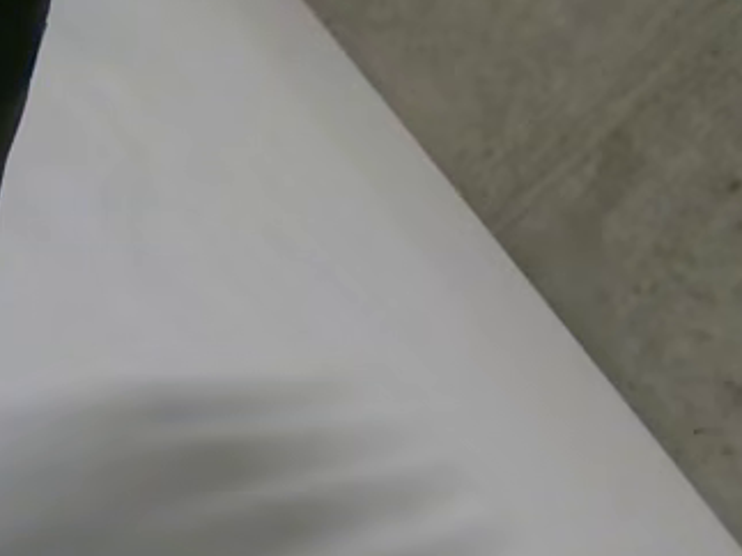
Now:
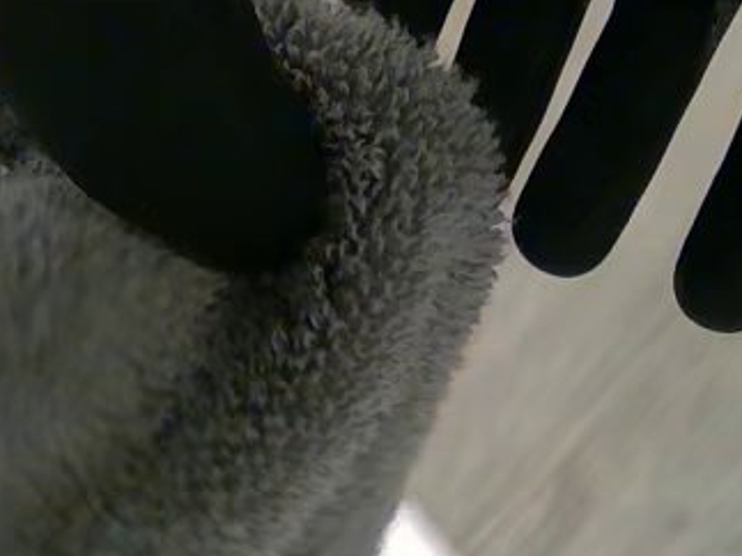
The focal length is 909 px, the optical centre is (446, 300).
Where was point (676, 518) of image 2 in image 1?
[728, 182]
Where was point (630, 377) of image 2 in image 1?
[693, 43]
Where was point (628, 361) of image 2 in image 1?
[692, 27]
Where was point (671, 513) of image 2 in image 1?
[724, 178]
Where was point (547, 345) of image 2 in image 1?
[607, 12]
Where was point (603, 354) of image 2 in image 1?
[666, 20]
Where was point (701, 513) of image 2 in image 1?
out of view
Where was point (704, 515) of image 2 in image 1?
out of view
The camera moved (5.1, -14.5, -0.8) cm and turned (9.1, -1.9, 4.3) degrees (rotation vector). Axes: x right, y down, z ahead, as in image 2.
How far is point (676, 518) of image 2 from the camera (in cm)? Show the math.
Match in image 1: (728, 182)
Lens distortion: small
With the camera's turn undone = (728, 182) rotated by (-9.1, 1.9, -4.3) degrees = (754, 305)
Disparity in y = 305 - 518 = -213 px
Pixels from centre = 305 - 300 = 5 px
Depth = (focal length * move down - pixels from centre * move ahead) / disparity = (909 * (-14.5) - 5 * (-0.8)) / (-213) = (-13180.5 - (-4)) / (-213) = -13176.5 / (-213) = 61.9 cm
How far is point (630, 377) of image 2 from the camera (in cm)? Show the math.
Match in image 1: (693, 43)
Lens distortion: small
With the camera's turn undone = (693, 43) rotated by (-9.1, 1.9, -4.3) degrees = (703, 173)
Disparity in y = 173 - 377 = -204 px
Pixels from centre = 173 - 300 = -127 px
Depth = (focal length * move down - pixels from centre * move ahead) / disparity = (909 * (-14.5) - (-127) * (-0.8)) / (-204) = (-13180.5 - 101.6) / (-204) = -13282.1 / (-204) = 65.1 cm
